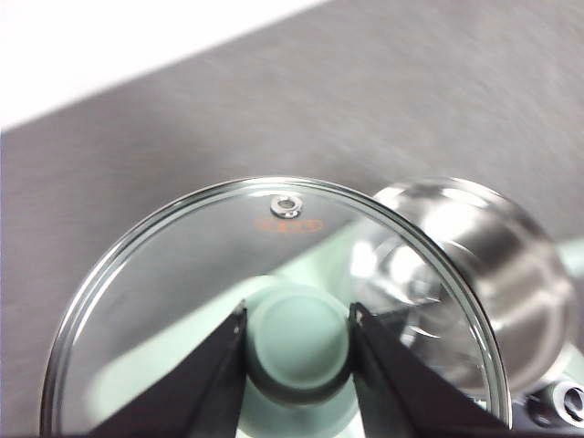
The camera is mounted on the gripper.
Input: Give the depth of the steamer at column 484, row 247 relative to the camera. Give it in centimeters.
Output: 31.9 cm.
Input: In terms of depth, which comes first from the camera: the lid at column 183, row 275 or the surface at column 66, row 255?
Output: The lid at column 183, row 275.
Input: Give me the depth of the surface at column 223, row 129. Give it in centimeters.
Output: 49.0 cm.
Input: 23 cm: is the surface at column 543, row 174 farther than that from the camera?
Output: Yep.
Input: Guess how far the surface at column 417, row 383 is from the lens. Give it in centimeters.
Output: 7.9 cm.
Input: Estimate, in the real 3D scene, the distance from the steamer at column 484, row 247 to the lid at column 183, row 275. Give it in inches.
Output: 9.6 in.
